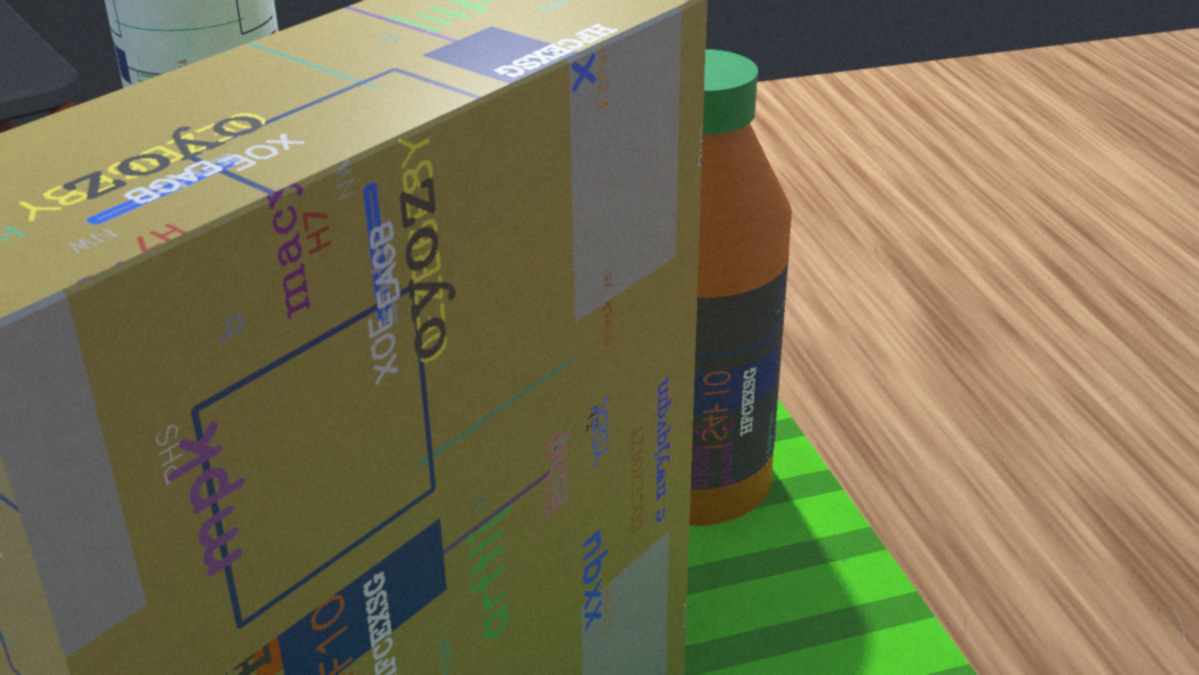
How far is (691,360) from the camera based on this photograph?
325 millimetres

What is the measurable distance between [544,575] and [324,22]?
5.01 inches

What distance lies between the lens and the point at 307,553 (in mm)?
239

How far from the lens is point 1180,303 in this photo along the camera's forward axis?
55.1 cm

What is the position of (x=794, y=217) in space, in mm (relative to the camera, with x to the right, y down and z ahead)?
(88, -54, 616)

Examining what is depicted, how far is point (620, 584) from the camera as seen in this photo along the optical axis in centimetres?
33.5

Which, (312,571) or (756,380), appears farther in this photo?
(756,380)

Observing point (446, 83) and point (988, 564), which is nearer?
point (446, 83)

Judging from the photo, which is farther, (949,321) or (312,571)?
(949,321)

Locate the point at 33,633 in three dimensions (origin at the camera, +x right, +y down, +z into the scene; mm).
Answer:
(-86, 45, 208)

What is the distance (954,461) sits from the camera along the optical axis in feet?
1.533

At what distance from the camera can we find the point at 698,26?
0.914 feet

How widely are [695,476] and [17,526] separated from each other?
0.262 metres

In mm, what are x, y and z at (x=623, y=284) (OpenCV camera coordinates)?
(5, -11, 290)

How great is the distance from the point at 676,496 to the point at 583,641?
4.3 cm

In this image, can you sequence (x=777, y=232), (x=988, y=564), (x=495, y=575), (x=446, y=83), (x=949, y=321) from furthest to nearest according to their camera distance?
(x=949, y=321) → (x=988, y=564) → (x=777, y=232) → (x=495, y=575) → (x=446, y=83)

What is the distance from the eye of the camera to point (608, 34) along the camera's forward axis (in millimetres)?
259

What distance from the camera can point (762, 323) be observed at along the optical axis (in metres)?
0.406

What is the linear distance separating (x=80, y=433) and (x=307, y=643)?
72 millimetres

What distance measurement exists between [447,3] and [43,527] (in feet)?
0.437

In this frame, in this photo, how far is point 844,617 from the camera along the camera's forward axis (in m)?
0.405

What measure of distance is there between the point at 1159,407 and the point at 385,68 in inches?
13.83

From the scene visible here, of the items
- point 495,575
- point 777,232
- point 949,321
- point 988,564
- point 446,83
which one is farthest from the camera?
point 949,321
